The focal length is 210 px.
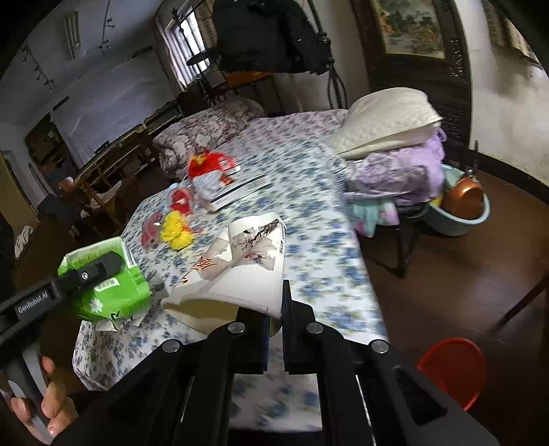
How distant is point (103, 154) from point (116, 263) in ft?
6.53

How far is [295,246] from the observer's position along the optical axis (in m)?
0.24

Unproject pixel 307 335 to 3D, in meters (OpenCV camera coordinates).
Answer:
(0.013, 0.040, 0.076)

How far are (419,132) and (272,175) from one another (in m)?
0.37

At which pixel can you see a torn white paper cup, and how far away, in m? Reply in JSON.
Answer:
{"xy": [240, 274], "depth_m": 0.104}

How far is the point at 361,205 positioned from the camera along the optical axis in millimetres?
531

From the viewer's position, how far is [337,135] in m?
0.56

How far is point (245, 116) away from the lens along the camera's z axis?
1.38 m

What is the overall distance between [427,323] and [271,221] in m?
0.68

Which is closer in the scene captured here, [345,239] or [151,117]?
[345,239]

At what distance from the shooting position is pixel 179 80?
2230mm

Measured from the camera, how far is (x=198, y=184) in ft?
1.08

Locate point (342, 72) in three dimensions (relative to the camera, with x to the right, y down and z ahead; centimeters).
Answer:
(43.4, -104.6, 102.3)

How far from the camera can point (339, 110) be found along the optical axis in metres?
0.97

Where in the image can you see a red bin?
(451, 371)

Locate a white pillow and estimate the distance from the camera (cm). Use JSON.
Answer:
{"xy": [384, 120], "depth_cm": 43.1}

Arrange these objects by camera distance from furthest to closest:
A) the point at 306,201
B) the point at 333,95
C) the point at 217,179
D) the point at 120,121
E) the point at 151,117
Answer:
the point at 151,117, the point at 120,121, the point at 333,95, the point at 217,179, the point at 306,201

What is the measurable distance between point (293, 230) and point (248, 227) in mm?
123

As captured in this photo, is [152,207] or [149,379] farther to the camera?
[152,207]

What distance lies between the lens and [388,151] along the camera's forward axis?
458 mm
